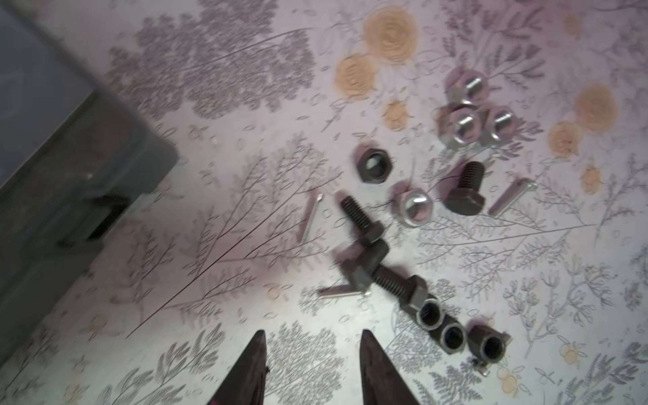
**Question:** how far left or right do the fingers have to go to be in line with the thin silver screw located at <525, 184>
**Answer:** right by 15.9 cm

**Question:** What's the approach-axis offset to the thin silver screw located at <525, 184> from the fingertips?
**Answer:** approx. 10.0 cm

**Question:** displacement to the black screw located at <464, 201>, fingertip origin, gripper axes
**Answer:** right by 10.0 cm, up by 2.3 cm, forward by 7.7 cm

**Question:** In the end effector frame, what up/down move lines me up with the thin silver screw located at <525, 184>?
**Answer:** up by 2.5 cm

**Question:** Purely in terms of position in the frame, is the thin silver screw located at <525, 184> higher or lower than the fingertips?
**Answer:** higher

